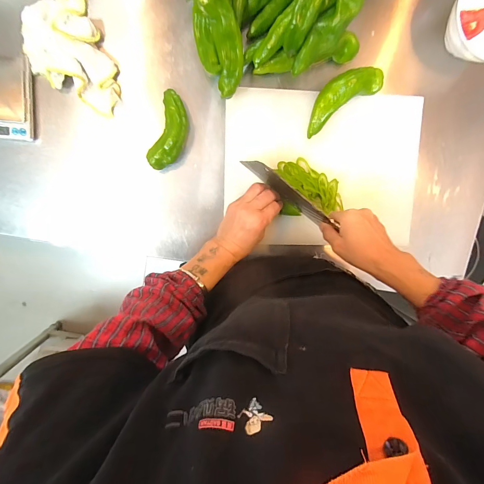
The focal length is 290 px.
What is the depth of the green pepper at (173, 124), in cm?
47.8
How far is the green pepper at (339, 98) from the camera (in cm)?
47.7
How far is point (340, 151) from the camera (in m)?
0.504
